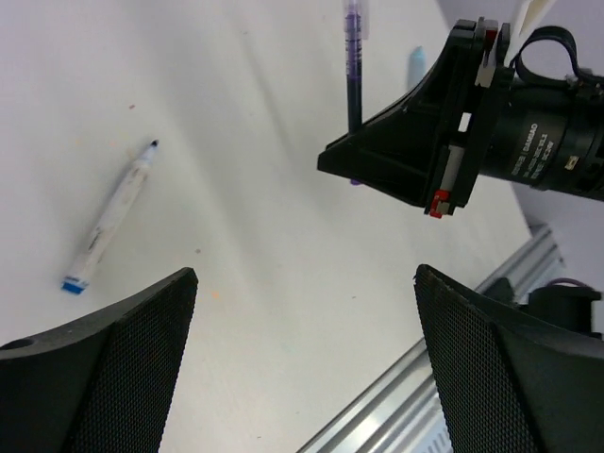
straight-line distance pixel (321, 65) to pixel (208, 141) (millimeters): 189
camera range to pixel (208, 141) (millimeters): 350
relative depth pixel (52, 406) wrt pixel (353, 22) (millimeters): -142
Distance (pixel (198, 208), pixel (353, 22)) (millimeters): 201
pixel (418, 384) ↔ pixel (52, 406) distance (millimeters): 442
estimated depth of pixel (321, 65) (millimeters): 450
